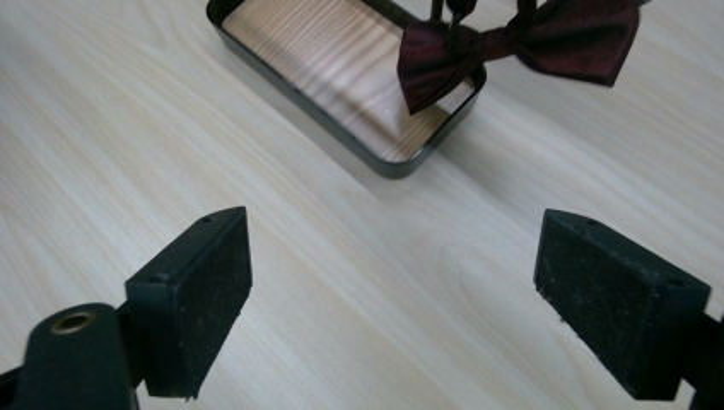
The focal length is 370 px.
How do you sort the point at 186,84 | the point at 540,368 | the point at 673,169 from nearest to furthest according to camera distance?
1. the point at 540,368
2. the point at 673,169
3. the point at 186,84

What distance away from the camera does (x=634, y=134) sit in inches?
10.12

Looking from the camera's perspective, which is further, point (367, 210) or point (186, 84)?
point (186, 84)

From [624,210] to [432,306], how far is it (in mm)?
142

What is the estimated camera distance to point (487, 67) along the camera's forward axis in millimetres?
280

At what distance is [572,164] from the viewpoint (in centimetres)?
25.4

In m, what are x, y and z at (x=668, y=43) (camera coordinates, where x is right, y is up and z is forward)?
(0.229, 0.120, 0.275)

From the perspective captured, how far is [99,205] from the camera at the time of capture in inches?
10.70

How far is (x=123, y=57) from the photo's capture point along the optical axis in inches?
12.20

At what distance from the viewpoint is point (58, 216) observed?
10.72 inches

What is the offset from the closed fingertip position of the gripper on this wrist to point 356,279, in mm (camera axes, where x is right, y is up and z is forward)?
(-12, -42, 130)

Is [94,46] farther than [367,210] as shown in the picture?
Yes

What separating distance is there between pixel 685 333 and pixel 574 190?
20.7cm

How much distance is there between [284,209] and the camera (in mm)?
260

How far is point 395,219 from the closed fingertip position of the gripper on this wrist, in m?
0.14

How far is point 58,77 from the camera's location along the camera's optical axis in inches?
12.15

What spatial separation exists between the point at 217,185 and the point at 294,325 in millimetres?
115

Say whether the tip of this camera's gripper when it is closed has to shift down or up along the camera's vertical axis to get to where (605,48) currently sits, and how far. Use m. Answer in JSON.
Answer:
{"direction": "up", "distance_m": 0.073}

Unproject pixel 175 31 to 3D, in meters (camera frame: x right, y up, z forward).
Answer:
(-0.159, 0.148, 0.314)

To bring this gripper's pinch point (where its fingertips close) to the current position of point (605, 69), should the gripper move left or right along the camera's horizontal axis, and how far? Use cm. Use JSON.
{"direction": "right", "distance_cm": 9.5}

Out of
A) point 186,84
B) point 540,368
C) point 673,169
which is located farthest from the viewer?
point 186,84

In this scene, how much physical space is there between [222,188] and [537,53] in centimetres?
21.5

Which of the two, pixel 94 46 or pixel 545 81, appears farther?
pixel 94 46

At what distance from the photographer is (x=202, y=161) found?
277 millimetres

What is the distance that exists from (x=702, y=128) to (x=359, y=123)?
23.7cm

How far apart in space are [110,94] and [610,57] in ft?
1.12

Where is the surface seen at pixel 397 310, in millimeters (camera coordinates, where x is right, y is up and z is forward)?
(23, -67, 234)
